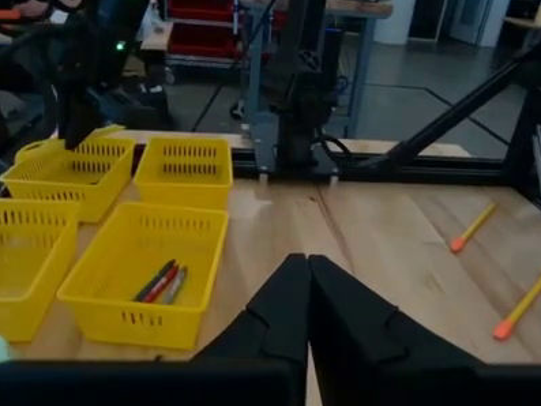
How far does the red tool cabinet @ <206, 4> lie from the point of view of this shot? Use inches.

134 in

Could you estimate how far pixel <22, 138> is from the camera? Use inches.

104 in

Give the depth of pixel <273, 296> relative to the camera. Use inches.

3 in

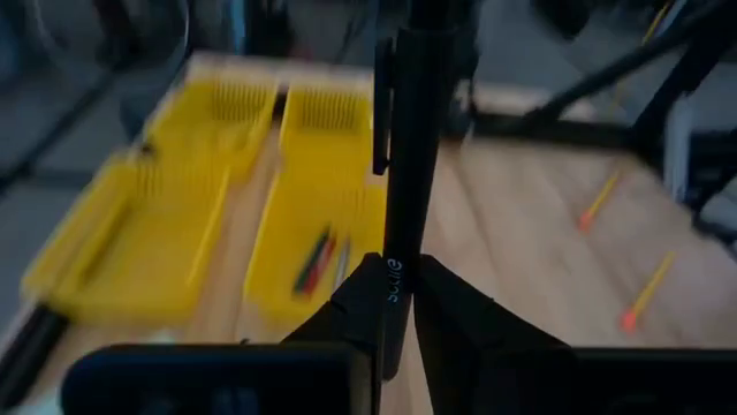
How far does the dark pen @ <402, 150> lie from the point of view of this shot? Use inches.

3 in

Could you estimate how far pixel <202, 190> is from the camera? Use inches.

15 in

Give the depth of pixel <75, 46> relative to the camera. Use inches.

92 in

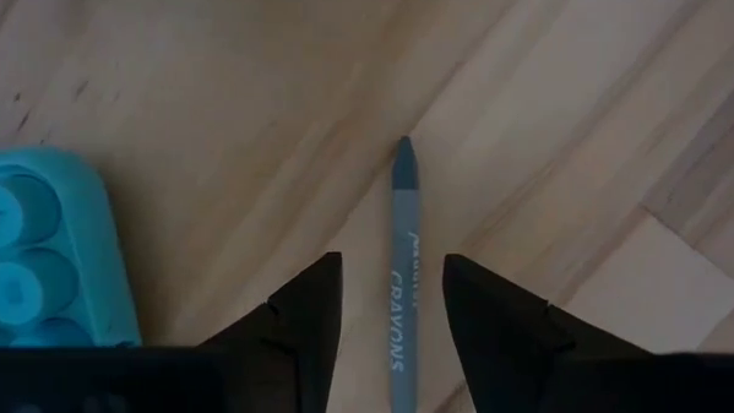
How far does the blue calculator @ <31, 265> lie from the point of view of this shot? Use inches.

4 in

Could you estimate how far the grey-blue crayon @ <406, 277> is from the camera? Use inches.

5 in

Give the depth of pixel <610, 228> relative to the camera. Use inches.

5 in

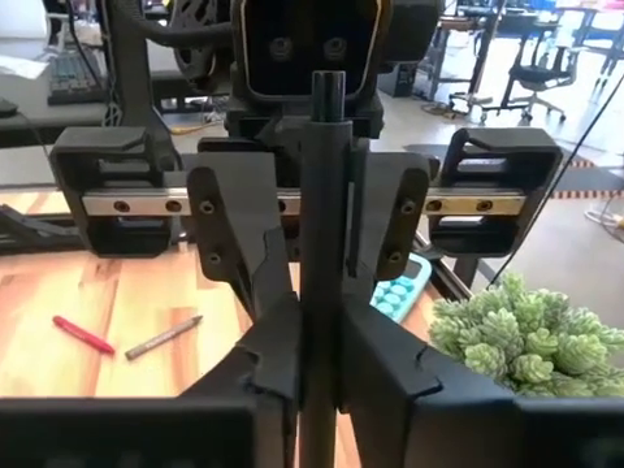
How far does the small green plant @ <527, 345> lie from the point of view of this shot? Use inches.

11 in

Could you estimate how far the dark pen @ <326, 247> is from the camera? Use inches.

4 in

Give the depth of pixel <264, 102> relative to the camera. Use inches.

6 in

